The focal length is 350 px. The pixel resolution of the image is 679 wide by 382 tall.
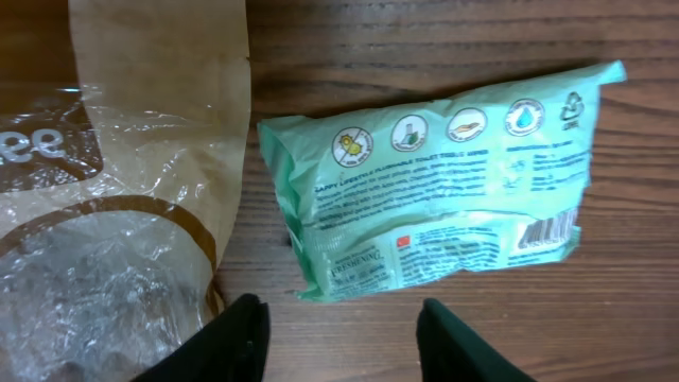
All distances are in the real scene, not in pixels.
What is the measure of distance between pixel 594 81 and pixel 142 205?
155 mm

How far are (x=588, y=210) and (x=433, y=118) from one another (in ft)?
0.352

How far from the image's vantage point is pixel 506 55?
123mm

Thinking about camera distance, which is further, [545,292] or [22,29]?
[545,292]

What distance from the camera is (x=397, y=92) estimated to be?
0.125 meters

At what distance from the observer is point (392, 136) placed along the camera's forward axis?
0.108 m

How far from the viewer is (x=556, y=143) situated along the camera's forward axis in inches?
4.46

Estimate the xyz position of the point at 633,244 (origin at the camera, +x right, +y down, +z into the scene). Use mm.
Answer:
(150, 27, 174)

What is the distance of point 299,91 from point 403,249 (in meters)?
0.069

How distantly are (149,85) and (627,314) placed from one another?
267mm

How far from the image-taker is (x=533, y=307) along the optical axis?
0.189 m

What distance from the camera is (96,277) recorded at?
11.7cm

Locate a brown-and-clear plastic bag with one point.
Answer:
[127, 191]

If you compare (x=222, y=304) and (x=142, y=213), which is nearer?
(x=142, y=213)

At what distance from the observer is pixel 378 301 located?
17.5 centimetres

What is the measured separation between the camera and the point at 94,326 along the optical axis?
12.2cm

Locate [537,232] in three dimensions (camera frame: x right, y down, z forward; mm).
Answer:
(75, 16, 131)

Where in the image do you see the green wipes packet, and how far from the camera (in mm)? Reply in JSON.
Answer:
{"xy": [436, 180], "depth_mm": 119}
